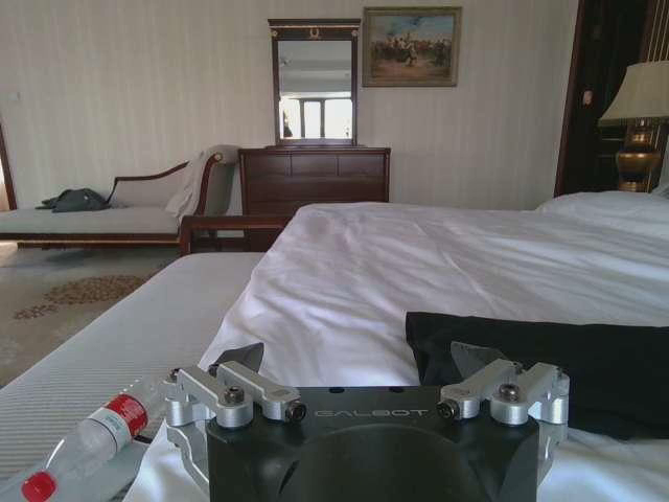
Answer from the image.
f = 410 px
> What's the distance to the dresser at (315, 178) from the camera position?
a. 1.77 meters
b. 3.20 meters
b.
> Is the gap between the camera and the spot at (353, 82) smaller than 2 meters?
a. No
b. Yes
a.
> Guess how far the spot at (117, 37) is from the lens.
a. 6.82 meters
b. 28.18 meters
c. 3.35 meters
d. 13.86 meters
c.
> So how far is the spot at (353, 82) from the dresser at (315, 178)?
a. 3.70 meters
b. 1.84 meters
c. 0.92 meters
c.
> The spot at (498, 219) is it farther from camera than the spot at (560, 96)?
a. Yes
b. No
b.
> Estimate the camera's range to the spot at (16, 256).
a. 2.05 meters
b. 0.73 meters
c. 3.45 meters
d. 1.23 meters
c.
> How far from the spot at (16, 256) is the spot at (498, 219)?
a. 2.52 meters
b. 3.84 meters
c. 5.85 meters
b.
